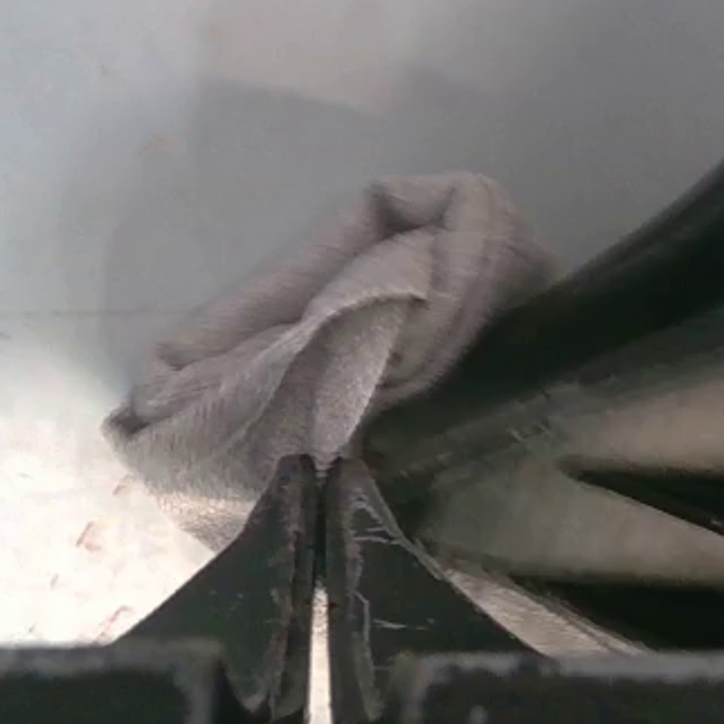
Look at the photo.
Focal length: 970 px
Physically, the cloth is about 76mm in length.
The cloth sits 150mm from the camera.
